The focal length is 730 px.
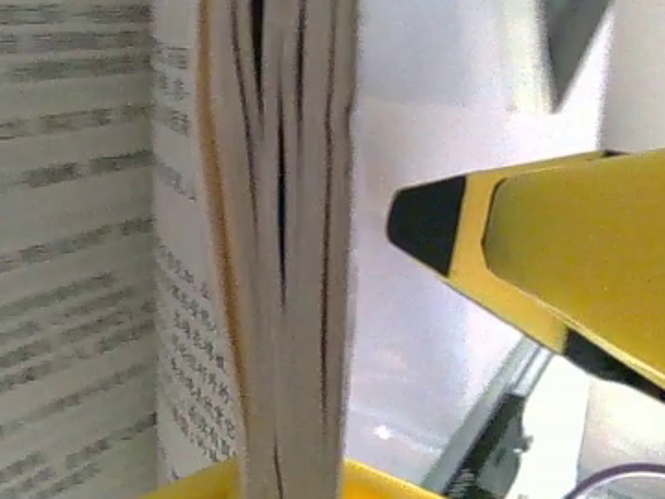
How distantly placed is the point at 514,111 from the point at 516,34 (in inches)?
1.77

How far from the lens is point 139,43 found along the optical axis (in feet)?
0.46

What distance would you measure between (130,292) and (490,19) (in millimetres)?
199

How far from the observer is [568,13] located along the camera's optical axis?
0.32m

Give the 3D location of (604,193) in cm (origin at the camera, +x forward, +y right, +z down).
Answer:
(9.7, 3.5, -0.7)

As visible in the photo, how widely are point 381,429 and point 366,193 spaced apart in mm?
108

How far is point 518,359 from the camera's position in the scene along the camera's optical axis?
0.45 m

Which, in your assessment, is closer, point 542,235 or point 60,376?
point 542,235

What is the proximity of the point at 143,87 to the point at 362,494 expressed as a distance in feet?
0.32

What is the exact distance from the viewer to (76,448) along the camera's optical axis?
0.15m

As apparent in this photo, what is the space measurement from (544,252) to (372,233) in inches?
5.76

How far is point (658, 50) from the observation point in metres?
0.53

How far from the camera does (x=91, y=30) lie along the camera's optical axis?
0.13 metres

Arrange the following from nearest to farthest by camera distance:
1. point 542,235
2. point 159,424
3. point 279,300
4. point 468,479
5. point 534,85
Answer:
point 279,300 → point 542,235 → point 159,424 → point 534,85 → point 468,479

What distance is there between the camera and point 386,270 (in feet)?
0.86

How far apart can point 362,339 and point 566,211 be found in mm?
165

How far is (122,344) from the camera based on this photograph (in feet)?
0.52

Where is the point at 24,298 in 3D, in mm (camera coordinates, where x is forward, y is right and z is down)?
(132, -58, 9)

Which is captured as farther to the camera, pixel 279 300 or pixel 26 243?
pixel 26 243

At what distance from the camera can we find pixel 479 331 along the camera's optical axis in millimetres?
374

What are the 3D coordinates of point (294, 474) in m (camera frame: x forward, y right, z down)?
(0.056, -0.003, 0.017)

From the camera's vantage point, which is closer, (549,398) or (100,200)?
(100,200)

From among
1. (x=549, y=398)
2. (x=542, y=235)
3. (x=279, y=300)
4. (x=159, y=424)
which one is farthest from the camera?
(x=549, y=398)
